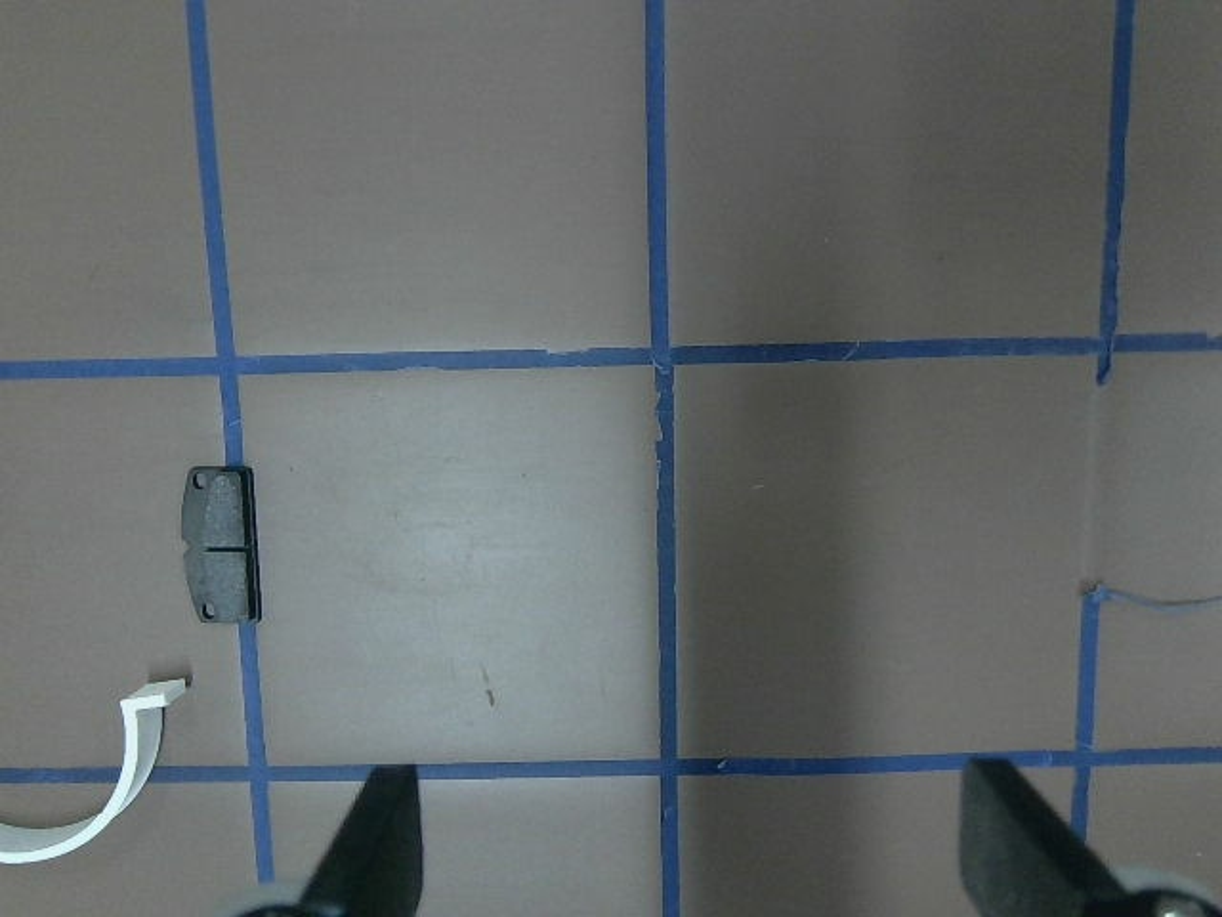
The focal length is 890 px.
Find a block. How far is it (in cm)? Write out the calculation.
Location: (220, 543)
Opposite edges: (215, 467), (225, 624)
Size in the image = √((225 − 215)² + (624 − 467)²) = 157 px
Physical size ≈ 8.9 cm
Depth = focal length × physical size / size in the image = 890 × 8.9 / 157 = 50.5 cm
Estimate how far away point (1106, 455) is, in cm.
49.3
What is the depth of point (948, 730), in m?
0.515
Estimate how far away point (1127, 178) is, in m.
0.472
